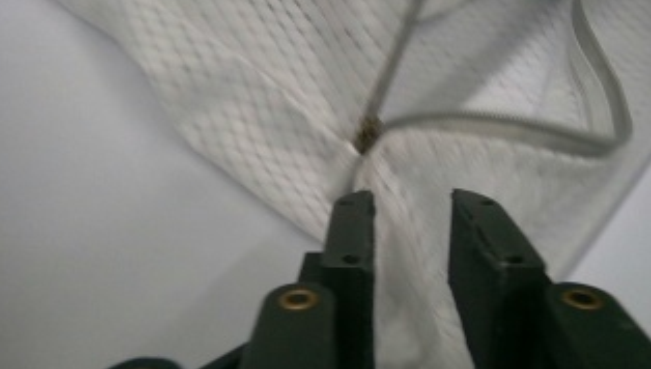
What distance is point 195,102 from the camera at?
Looks like 14.9 cm.
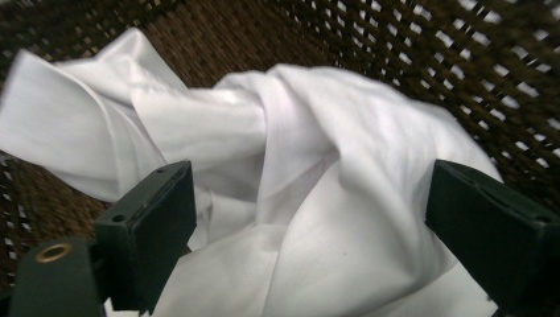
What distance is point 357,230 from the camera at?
Looks like 9.1 cm.
